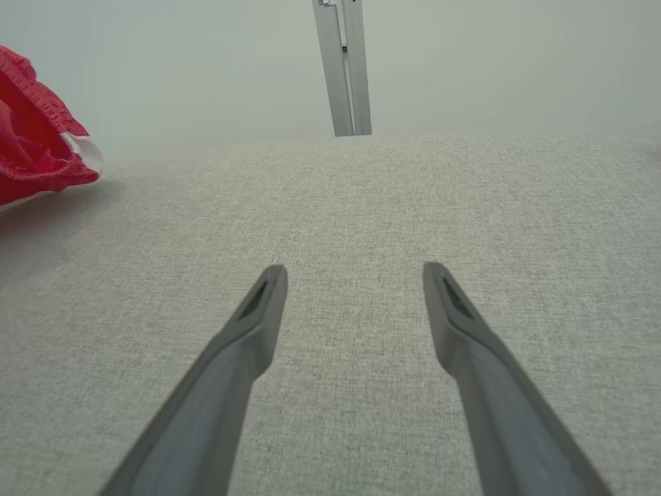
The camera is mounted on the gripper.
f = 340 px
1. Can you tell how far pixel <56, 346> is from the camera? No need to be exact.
Roughly 0.19 m from the viewpoint.
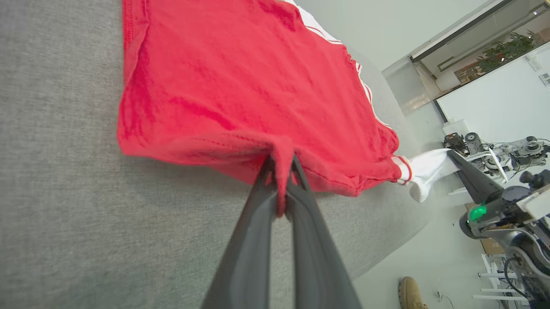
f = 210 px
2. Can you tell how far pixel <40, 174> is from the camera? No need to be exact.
Roughly 0.10 m from the viewpoint.
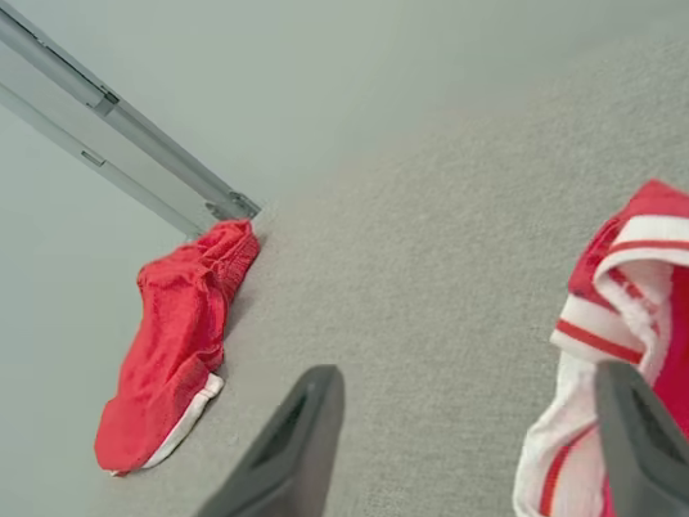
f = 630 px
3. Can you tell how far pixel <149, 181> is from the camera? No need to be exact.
Roughly 1.24 m from the viewpoint.
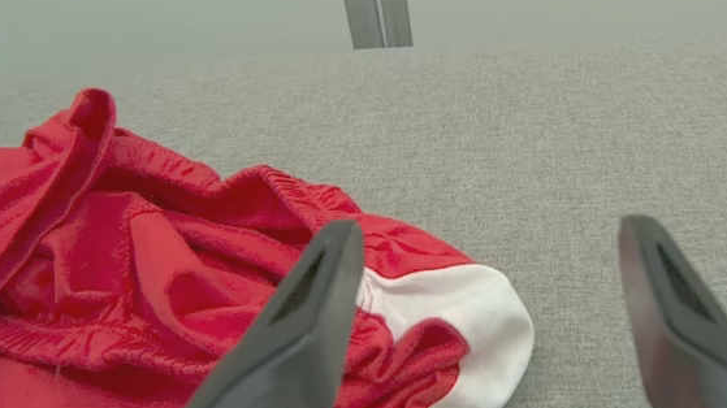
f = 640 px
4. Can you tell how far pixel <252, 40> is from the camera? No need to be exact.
Roughly 0.82 m from the viewpoint.
